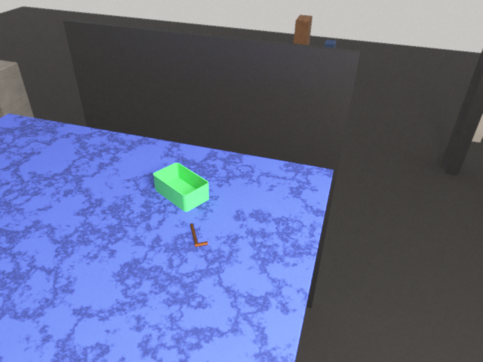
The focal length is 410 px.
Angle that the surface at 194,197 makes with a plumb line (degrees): 0°
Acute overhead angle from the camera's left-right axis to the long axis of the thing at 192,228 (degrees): 75°
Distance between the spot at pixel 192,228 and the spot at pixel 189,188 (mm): 128 mm
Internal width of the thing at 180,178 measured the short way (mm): 61 mm
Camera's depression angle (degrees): 35°
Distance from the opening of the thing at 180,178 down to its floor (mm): 38 mm
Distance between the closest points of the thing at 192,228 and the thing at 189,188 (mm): 43 mm
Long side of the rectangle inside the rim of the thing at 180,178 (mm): 101 mm
